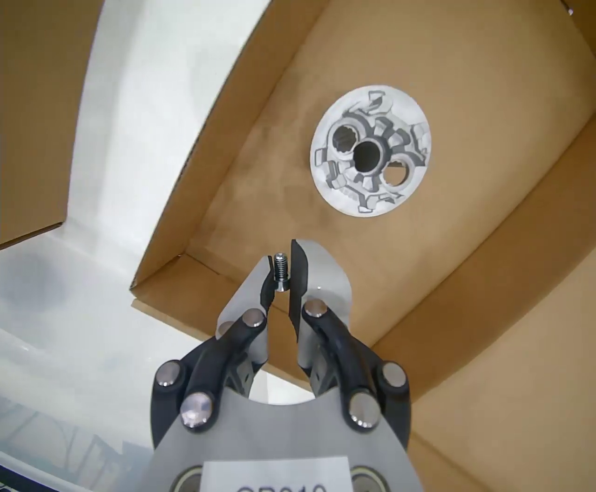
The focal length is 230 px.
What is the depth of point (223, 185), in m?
0.167
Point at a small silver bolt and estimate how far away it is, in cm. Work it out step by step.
Pixel: (279, 271)
Edge pixels: (280, 252), (282, 291)
Apparent size = sqrt((282 - 280)**2 + (291 - 252)**2) = 39 px
Real size ~ 2.1 cm
Distance = focal length * real size / apparent size = 230 * 2.1 / 39 = 12.4 cm
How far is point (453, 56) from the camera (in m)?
0.135
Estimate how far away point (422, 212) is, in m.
0.175
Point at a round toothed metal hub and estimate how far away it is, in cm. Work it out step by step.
Pixel: (370, 151)
Edge pixels: (370, 85), (370, 216)
Apparent size = 216 - 85 = 131 px
Real size ~ 6.0 cm
Distance = focal length * real size / apparent size = 230 * 6.0 / 131 = 10.5 cm
